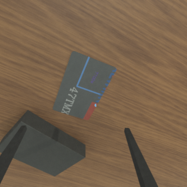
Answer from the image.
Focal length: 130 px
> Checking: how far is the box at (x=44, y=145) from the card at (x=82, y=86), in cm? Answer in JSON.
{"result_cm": 10.2}
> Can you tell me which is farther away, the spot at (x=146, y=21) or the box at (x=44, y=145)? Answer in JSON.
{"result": "box at (x=44, y=145)"}
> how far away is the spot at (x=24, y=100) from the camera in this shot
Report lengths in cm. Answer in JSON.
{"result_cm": 16.5}
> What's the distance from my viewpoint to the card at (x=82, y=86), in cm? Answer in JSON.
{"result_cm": 15.8}
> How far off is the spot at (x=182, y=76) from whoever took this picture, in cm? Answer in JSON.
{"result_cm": 16.0}
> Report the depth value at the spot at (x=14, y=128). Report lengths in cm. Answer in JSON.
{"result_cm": 15.9}
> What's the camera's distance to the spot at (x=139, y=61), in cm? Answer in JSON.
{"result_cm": 14.7}
